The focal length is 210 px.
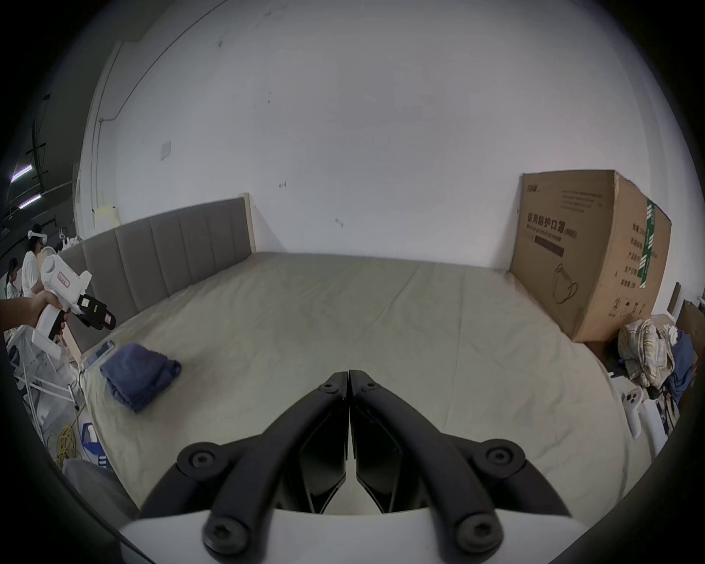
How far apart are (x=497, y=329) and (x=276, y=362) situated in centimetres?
57.3

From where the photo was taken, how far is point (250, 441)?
0.051m

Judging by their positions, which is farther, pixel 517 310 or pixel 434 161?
pixel 434 161

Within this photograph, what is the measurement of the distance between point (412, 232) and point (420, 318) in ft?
1.981

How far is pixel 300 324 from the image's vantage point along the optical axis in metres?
0.541

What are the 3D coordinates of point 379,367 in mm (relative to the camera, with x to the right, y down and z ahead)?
(56, 173, 405)

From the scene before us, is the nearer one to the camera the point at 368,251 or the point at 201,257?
the point at 201,257

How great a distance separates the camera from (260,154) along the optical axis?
1073 mm

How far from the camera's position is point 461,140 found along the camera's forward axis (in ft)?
2.467

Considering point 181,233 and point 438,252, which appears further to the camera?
point 438,252

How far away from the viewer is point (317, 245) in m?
1.223

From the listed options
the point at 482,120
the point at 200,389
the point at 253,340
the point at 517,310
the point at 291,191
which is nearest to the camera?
the point at 200,389

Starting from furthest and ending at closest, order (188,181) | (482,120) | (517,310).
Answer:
1. (188,181)
2. (482,120)
3. (517,310)

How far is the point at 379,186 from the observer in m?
0.982

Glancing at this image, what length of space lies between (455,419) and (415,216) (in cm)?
92.1

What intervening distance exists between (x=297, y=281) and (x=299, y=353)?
394mm

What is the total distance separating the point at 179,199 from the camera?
1333 mm

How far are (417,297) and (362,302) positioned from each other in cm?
18.3

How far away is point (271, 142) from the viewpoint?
102.4cm

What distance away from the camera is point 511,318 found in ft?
1.695

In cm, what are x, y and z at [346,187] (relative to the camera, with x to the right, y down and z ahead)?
(-3.2, -50.6, 103.3)

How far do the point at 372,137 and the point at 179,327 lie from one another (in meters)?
1.144

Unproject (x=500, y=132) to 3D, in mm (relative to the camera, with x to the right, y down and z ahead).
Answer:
(707, -716, 656)
